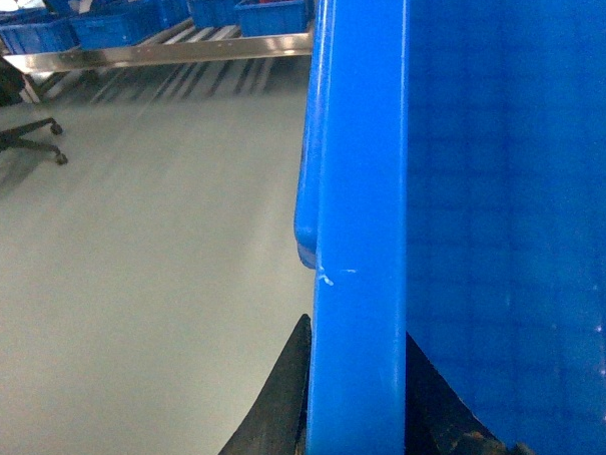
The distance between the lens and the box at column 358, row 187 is 2.8 inches.
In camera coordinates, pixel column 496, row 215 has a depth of 8.6 inches.
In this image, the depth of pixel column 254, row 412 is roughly 2.7 inches.
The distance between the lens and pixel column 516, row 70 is 9.3 inches.
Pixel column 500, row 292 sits 8.3 inches from the camera.
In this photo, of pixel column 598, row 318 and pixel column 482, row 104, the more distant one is pixel column 482, row 104.
